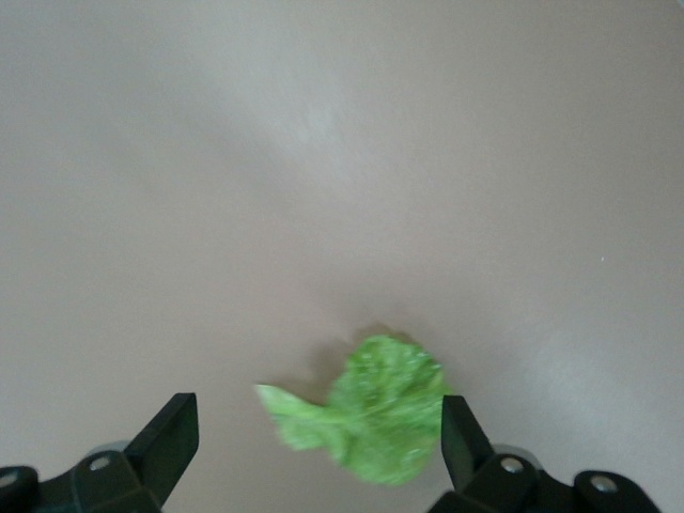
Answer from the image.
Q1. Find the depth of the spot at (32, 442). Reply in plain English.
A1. Close to 39.2 centimeters.

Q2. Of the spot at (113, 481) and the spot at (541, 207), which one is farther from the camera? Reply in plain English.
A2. My answer is the spot at (541, 207).

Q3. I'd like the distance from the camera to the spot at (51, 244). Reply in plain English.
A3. It's 37.3 centimeters away.

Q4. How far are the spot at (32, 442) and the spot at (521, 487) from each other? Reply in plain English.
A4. That's roughly 46.6 centimeters.

